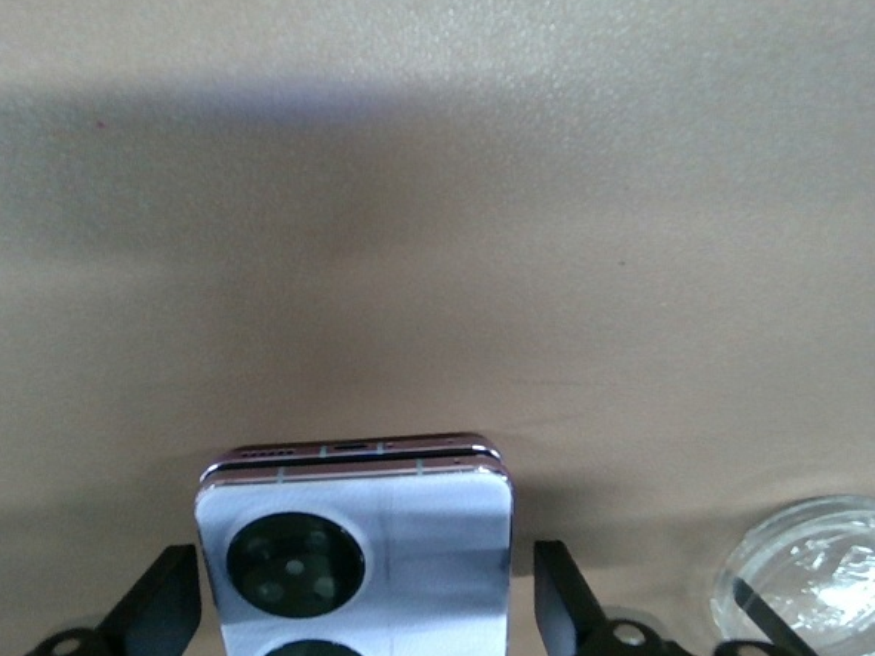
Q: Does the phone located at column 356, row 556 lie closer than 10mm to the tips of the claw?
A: no
